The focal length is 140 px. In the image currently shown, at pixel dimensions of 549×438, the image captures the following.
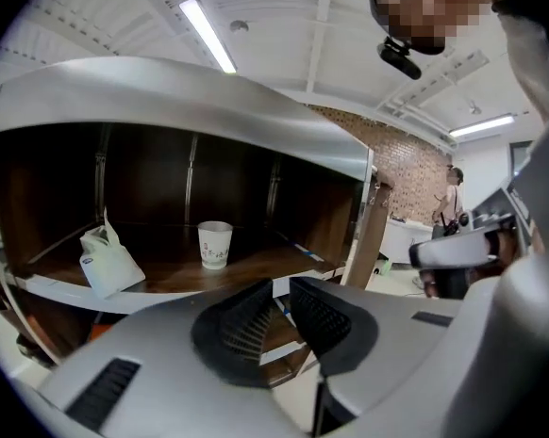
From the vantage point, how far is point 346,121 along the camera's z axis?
6.273ft

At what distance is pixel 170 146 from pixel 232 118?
454 mm

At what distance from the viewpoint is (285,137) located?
160 mm

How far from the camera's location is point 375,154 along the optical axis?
198.1 centimetres

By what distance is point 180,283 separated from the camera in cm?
20.7

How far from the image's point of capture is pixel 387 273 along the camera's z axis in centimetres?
192.2

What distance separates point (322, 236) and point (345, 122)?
2449mm

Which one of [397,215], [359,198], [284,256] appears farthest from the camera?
[397,215]

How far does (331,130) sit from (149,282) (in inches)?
15.36

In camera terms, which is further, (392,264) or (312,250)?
(392,264)

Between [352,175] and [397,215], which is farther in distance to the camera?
[397,215]

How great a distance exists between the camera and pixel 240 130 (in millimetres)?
132

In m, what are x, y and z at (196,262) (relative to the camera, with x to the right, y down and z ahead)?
(-0.169, 0.097, 0.284)

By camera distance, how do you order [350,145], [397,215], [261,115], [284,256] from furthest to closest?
[397,215] → [284,256] → [350,145] → [261,115]

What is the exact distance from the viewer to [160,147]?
0.383m

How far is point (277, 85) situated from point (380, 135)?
198.4 cm

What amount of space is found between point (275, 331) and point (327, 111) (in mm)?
2757

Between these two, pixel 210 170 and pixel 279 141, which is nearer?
pixel 279 141

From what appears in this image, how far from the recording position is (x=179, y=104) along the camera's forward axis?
0.304 feet

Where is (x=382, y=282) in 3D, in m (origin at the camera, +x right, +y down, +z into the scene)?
(1.572, 0.948, 1.717)

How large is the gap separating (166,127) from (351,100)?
9.753ft

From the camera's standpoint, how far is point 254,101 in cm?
12.6

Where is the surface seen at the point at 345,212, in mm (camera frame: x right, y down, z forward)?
(185, -16, 348)
